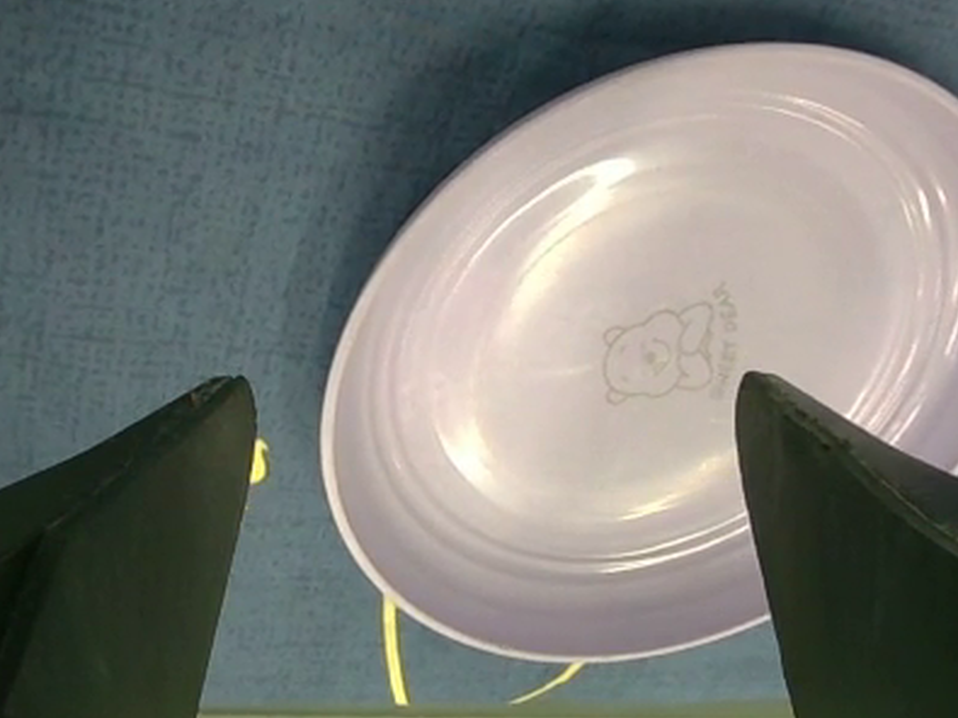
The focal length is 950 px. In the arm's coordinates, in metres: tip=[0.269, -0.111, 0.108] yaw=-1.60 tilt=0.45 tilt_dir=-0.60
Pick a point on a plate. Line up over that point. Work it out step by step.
Plate: pixel (799, 214)
Spot straight below the gripper: (417, 225)
Error right in the image ≈ 0.106 m
Error up in the image ≈ -0.020 m
Image right, in the arm's axes = (cos(yaw), sin(yaw)) = (cos(-1.60), sin(-1.60)) = (-0.029, -1.000)
Image up, in the arm's axes = (-sin(yaw), cos(yaw)) = (1.000, -0.029)
Move = error right · image right + error up · image up = 0.106 · (-0.029, -1.000) + (-0.020) · (1.000, -0.029) = (-0.023, -0.105) m
Target = tip + move = (0.269, -0.111) + (-0.023, -0.105) = (0.246, -0.216) m
Distance to move = √((-0.023)² + (-0.105)²) = 0.107 m
Lined up before the move (within 0.02 m)? 0.107 ≥ 0.02, so no
